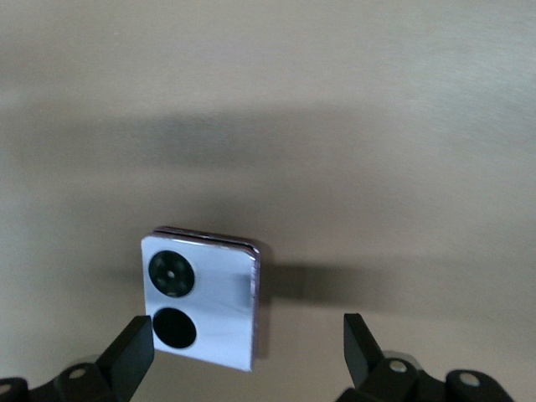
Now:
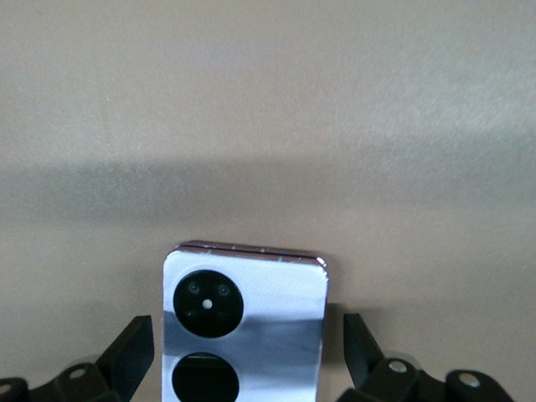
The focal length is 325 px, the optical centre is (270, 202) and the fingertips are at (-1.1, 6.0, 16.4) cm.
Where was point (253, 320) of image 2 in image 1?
[202, 287]
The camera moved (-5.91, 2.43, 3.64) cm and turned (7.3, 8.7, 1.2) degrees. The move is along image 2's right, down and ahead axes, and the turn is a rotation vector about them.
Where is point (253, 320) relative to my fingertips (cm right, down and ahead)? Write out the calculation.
Same point in image 1: (202, 287)
Lens distortion: small
With the camera's turn undone = (202, 287) rotated by (-7.3, -8.7, -1.2) degrees = (146, 340)
Parallax in x = 146 − 253 = -107 px
Pixels from centre = 146 − 270 = -124 px
Depth = (focal length × move right − pixels from centre × move ahead) ÷ parallax = (325 × (-5.91) − (-124) × 3.64) ÷ (-107) = (-1920.75 − (-451.36)) ÷ (-107) = -1469.39 ÷ (-107) = 13.7 cm
Right of the camera = (x − centre x) × depth ÷ focal length = (253 − 270) × 13.7 ÷ 325 = -0.7 cm
Down from the camera = (y − centre y) × depth ÷ focal length = (320 − 202) × 13.7 ÷ 325 = 5.0 cm
Offset = (right, down, depth) − fingertips = (-0.7, 5.0, 13.7) − (-1.1, 6.0, 16.4) = (0.4, -1.0, -2.7) cm
Between the fingers? maybe
